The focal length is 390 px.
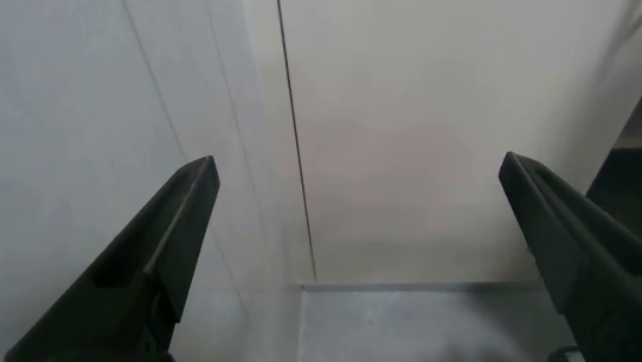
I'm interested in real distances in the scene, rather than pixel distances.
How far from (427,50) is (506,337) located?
0.581m

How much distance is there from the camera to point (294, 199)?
60.3 centimetres

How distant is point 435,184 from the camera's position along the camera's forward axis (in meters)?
0.575

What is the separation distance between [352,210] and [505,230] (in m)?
0.266

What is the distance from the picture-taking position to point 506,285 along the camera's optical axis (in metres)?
0.782

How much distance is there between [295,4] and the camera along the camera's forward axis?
0.398 m

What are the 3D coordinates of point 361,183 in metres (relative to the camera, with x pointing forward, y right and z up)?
(0.578, 0.062, -0.004)

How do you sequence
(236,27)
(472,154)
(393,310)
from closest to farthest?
(236,27), (472,154), (393,310)

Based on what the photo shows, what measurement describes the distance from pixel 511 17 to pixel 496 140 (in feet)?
0.558

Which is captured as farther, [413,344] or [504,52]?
[413,344]

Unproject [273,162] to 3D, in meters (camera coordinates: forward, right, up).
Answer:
(0.548, -0.067, 0.026)

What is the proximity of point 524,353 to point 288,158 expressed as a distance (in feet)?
1.873

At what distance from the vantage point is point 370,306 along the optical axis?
77.4 cm

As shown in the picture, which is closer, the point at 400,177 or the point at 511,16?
the point at 511,16

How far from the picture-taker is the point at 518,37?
41.2 centimetres

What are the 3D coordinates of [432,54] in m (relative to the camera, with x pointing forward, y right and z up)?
(0.431, 0.127, 0.143)

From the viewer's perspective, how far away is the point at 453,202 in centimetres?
60.0

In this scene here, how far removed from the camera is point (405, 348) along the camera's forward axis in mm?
717

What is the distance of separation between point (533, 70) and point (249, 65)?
0.327 m

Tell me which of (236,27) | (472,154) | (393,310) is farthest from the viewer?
(393,310)

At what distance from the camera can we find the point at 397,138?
0.517 metres

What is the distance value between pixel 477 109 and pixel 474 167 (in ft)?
0.333

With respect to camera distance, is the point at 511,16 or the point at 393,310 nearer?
the point at 511,16
